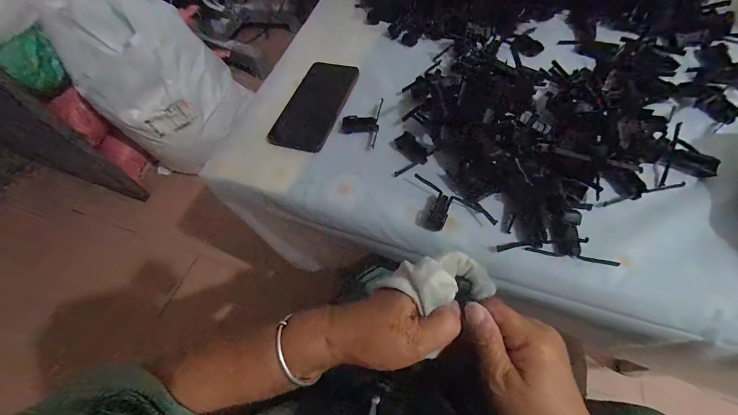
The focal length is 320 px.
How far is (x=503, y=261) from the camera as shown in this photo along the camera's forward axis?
33.6 cm

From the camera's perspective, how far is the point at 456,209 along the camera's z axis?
360mm

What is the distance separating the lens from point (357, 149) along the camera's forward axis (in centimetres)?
41.5

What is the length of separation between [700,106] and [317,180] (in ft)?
1.633

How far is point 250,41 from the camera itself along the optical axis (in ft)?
4.716

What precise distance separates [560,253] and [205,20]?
56.10 inches

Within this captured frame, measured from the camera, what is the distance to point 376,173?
0.396 metres

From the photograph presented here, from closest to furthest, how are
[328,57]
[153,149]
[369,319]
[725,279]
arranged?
[369,319]
[725,279]
[328,57]
[153,149]

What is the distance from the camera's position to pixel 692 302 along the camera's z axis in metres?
0.296

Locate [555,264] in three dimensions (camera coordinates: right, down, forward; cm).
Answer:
(19.0, 5.8, 32.7)

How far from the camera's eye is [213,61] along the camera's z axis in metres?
0.931

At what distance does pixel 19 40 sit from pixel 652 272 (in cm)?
121.2

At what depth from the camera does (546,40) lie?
0.503 m

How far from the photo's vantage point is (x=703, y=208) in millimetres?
341

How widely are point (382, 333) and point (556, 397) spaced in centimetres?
12.1

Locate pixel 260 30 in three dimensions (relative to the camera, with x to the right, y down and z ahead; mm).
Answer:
(-490, -803, 1464)

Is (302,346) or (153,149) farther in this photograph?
(153,149)

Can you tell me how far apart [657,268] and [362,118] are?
36.0 centimetres

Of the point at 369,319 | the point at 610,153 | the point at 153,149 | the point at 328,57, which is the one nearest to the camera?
the point at 369,319

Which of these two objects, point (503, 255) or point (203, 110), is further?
point (203, 110)

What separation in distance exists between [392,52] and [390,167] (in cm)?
22.6

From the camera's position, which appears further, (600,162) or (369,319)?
(600,162)

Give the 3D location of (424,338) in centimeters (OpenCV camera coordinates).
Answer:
(4.0, 9.4, 23.0)
